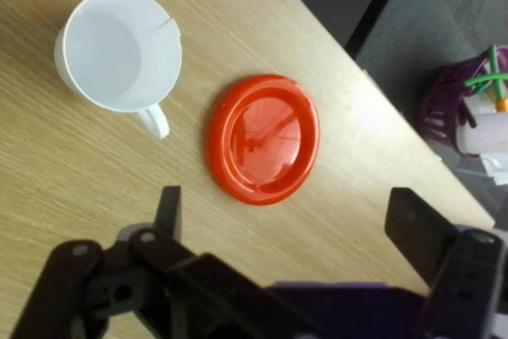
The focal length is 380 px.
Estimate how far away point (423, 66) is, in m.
0.728
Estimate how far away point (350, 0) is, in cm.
74.8
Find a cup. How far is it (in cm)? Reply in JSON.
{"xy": [118, 54], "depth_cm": 29.8}
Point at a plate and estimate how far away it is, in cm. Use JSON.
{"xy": [265, 140], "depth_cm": 38.8}
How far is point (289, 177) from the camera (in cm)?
40.8
